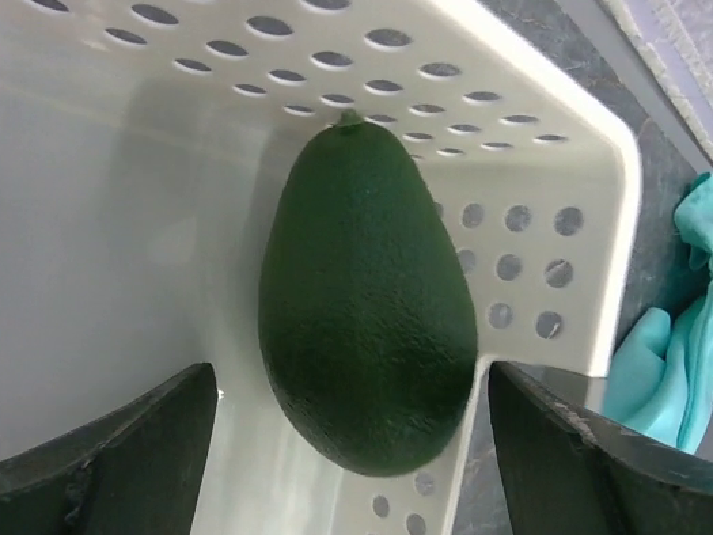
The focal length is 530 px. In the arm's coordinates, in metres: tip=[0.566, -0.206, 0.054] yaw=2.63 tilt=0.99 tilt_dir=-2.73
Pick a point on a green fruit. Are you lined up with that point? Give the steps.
Green fruit: at (368, 341)
Going straight down, the gripper lands at: (348, 374)
Gap right in the picture ≈ -0.013 m, ignoring height (the point only appears right of the landing spot because of the viewpoint)
Gap up in the picture ≈ 0.015 m
Picture right, in the arm's axes = (cos(yaw), sin(yaw)) = (cos(2.63), sin(2.63)) = (-0.872, 0.490)
Picture up, in the arm's axes = (-sin(yaw), cos(yaw)) = (-0.490, -0.872)
Move = gap right × picture right + gap up × picture up = -0.013 × (-0.872, 0.490) + 0.015 × (-0.490, -0.872) = (0.004, -0.019) m
Goal = tip + move = (0.566, -0.206) + (0.004, -0.019) = (0.570, -0.225) m
Distance to move = √(0.004² + (-0.019)²) = 0.019 m
Lined up (within 0.02 m)? 0.019 < 0.02, so yes
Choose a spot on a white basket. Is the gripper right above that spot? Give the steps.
White basket: at (99, 178)
Going straight down, the gripper lands at: (348, 374)
Gap right in the picture ≈ -0.054 m
Gap up in the picture ≈ 0.052 m
Picture right, in the arm's axes = (cos(yaw), sin(yaw)) = (cos(2.63), sin(2.63)) = (-0.872, 0.490)
Picture up, in the arm's axes = (-sin(yaw), cos(yaw)) = (-0.490, -0.872)
Move = gap right × picture right + gap up × picture up = -0.054 × (-0.872, 0.490) + 0.052 × (-0.490, -0.872) = (0.022, -0.072) m
Goal = tip + move = (0.566, -0.206) + (0.022, -0.072) = (0.588, -0.278) m
Distance to move = √(0.022² + (-0.072)²) = 0.075 m
Lined up (within 0.02 m)? 0.075 ≥ 0.02, so no
